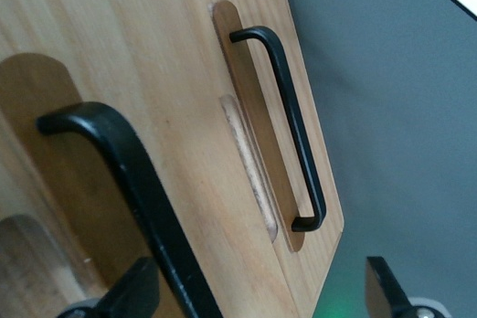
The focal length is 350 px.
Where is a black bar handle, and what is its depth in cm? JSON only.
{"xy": [96, 121], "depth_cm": 11.3}
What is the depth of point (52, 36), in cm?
13.1
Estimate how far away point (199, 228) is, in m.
0.195
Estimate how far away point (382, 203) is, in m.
0.412
